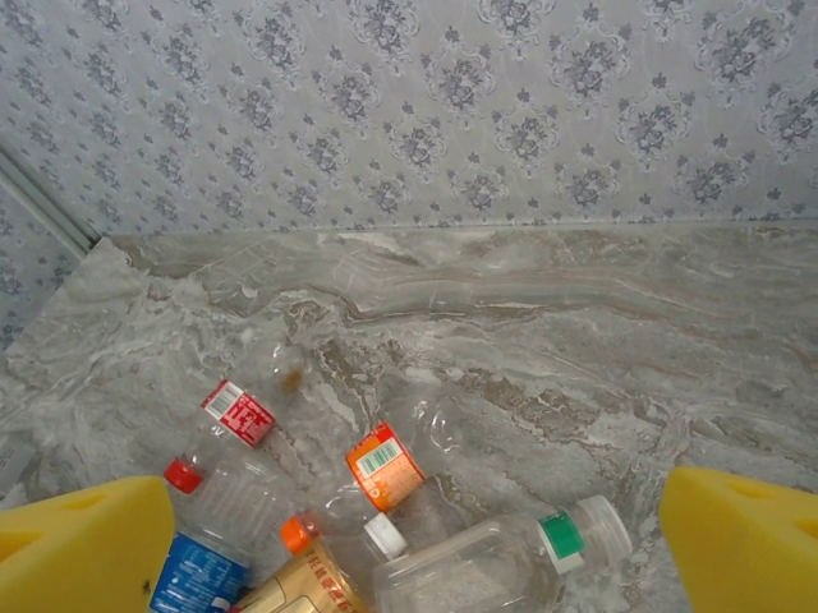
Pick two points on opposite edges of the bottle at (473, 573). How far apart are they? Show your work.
Real size ≈ 16.8 cm
Endpoints: (376, 594), (630, 541)
Size in the image = √((630 − 376)² + (594 − 541)²) = 259 px
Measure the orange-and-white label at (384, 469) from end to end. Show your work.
Real size ≈ 5.2 cm
Endpoints: (362, 439), (404, 497)
Size in the image = √((404 − 362)² + (497 − 439)²) = 72 px
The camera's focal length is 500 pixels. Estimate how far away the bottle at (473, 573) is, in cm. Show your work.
Depth = focal length × real size / size in the image = 500 × 16.8 / 259 = 32.4 cm
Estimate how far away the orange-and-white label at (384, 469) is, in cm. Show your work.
Depth = focal length × real size / size in the image = 500 × 5.2 / 72 = 36.1 cm
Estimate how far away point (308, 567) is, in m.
0.321
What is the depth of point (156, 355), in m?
0.579
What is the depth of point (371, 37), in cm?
45.8
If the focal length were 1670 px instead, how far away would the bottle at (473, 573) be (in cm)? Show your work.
Depth = focal length × real size / size in the image = 1670 × 16.8 / 259 = 108.3 cm
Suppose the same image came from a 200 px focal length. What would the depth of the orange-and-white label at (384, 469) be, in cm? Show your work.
Depth = focal length × real size / size in the image = 200 × 5.2 / 72 = 14.4 cm
